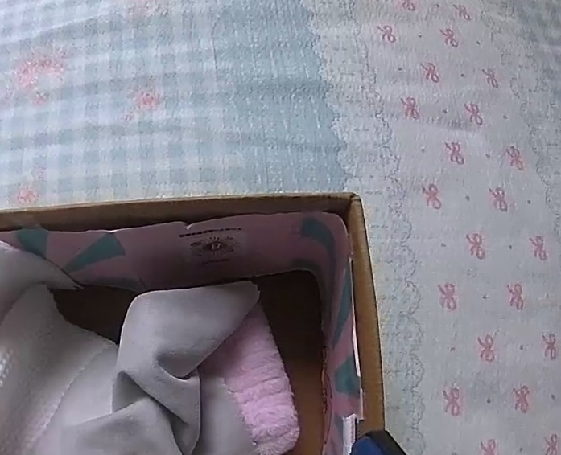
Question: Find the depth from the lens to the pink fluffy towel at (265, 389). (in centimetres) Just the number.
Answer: 22.3

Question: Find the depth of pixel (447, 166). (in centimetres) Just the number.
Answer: 30.4

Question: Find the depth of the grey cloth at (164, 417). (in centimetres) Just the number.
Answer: 19.1

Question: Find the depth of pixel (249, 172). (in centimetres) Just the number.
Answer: 29.8

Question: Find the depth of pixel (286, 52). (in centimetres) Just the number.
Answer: 32.4

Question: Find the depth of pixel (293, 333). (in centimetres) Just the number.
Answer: 26.2

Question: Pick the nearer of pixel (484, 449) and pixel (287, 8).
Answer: pixel (484, 449)

